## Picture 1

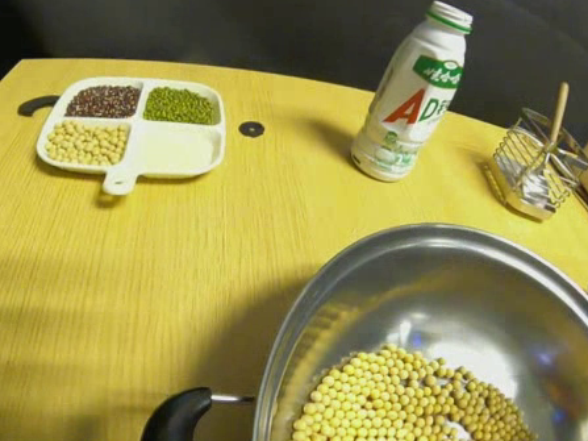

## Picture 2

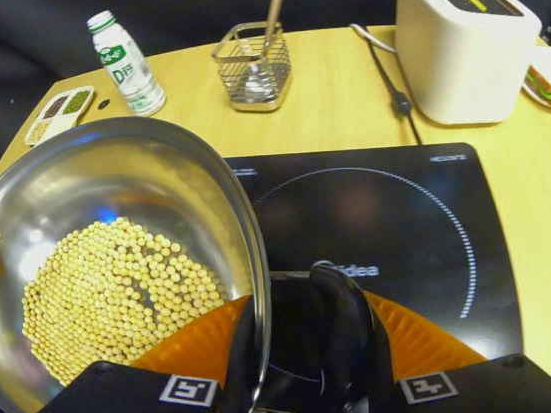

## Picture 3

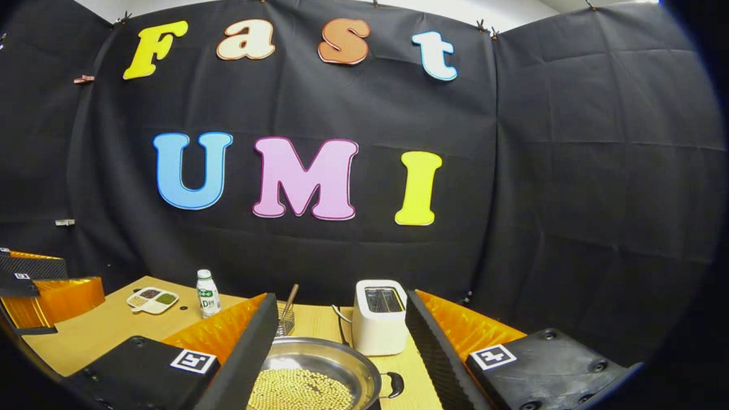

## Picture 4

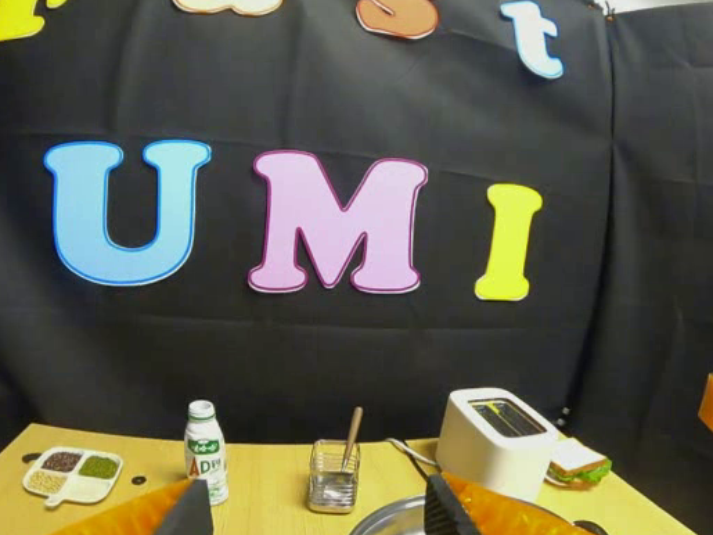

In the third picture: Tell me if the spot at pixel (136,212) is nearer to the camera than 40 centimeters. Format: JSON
{"result": false}
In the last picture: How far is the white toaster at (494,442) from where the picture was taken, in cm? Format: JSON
{"result_cm": 55}
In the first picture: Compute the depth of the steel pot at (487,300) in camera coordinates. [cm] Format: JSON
{"result_cm": 25}
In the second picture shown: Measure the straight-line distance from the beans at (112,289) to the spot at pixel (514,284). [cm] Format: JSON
{"result_cm": 30}
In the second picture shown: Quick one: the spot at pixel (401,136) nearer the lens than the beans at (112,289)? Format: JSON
{"result": false}
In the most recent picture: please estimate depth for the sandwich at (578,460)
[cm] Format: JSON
{"result_cm": 61}
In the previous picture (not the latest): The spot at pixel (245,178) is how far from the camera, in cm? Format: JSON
{"result_cm": 84}
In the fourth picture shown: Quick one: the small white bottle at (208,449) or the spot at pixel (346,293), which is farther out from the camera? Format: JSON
{"result": "spot at pixel (346,293)"}
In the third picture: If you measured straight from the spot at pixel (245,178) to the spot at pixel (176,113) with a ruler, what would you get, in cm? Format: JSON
{"result_cm": 41}
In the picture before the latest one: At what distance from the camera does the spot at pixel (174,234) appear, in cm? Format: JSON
{"result_cm": 81}
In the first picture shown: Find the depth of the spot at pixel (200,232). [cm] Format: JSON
{"result_cm": 29}
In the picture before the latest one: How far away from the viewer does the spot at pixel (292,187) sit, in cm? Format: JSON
{"result_cm": 88}
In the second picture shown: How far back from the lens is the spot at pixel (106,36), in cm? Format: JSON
{"result_cm": 34}
